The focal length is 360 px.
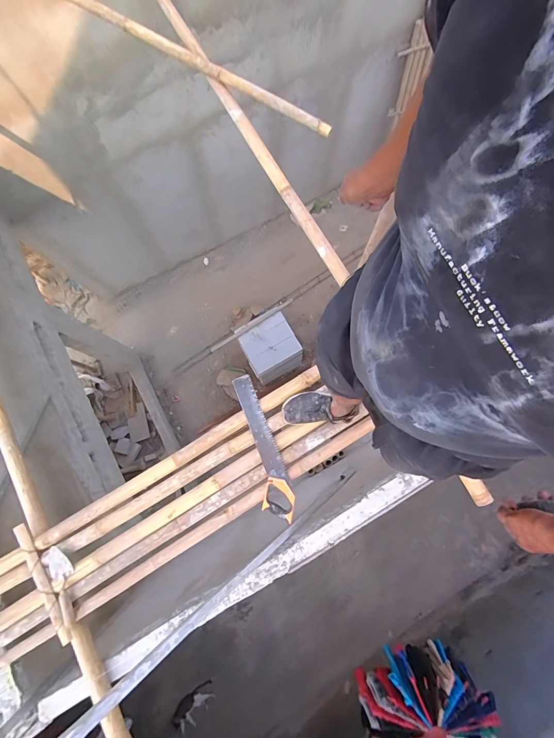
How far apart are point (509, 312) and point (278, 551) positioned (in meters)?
1.417

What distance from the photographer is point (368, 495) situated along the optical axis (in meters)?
1.456

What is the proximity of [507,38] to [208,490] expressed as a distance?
1395 millimetres

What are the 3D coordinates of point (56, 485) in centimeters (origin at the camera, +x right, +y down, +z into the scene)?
(-136.6, 72.4, 225.3)

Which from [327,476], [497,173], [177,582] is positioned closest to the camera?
[497,173]

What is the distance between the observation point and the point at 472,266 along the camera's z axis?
22.6 cm

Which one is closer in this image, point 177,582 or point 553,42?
point 553,42

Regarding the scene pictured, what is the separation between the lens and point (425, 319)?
0.313 meters

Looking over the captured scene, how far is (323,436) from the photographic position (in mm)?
1395

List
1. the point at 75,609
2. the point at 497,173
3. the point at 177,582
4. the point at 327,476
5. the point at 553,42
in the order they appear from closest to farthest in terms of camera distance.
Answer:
the point at 553,42 → the point at 497,173 → the point at 75,609 → the point at 177,582 → the point at 327,476

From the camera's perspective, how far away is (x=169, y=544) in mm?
1341

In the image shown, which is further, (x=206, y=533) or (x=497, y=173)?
(x=206, y=533)

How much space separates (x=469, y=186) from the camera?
210 millimetres

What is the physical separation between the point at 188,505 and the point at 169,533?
0.115 meters

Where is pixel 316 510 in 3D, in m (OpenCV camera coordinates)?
(0.180, 0.637, 1.635)

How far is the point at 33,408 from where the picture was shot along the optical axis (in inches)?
89.84

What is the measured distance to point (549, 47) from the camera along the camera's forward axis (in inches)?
6.38

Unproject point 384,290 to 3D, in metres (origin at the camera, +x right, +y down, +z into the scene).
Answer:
(0.109, -0.080, 0.371)

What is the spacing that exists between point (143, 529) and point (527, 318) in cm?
144.5

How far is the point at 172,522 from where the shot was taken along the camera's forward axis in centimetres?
135.2

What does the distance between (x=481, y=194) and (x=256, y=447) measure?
1274 millimetres

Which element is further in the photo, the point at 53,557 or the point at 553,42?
the point at 53,557

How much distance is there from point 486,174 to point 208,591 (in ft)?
5.288
